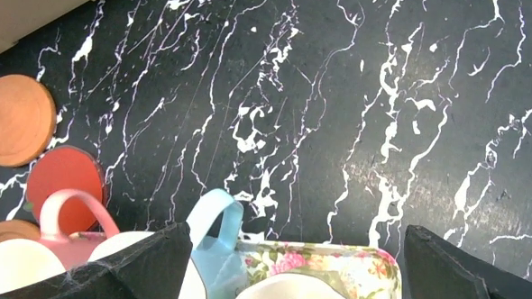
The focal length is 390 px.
Question: how far do I still have to push forward to be even with the red coaster near (65, 169)
Answer: ~16.6 cm

Question: How far is the red coaster near (65, 169) laterally from where the fingertips are?
Answer: Left 22.3 cm

